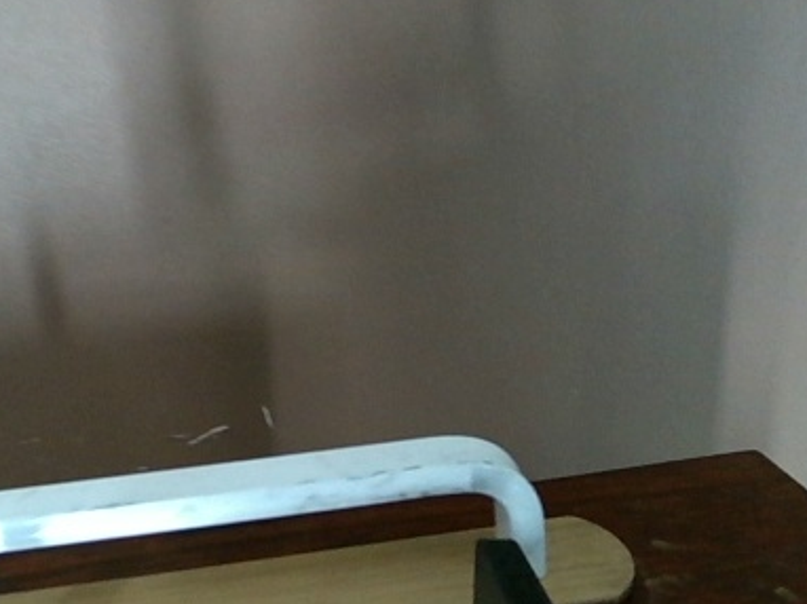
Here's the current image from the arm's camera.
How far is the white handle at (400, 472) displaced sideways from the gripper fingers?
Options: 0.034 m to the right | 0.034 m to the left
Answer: 0.034 m to the right
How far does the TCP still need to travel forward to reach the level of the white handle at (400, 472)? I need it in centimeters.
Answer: 0.9 cm
